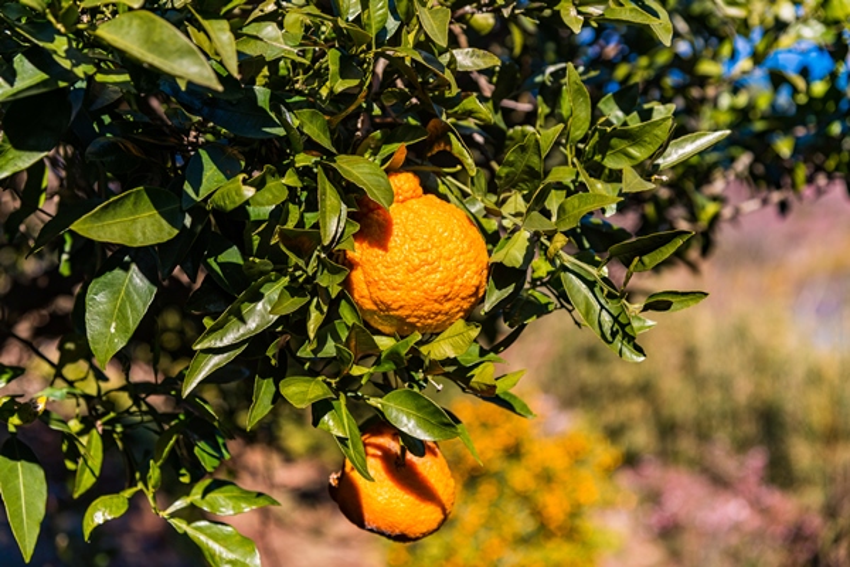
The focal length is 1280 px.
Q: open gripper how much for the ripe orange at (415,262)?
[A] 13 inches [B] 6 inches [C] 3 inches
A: C
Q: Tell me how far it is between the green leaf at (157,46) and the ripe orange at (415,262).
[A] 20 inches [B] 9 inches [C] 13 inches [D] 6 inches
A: B
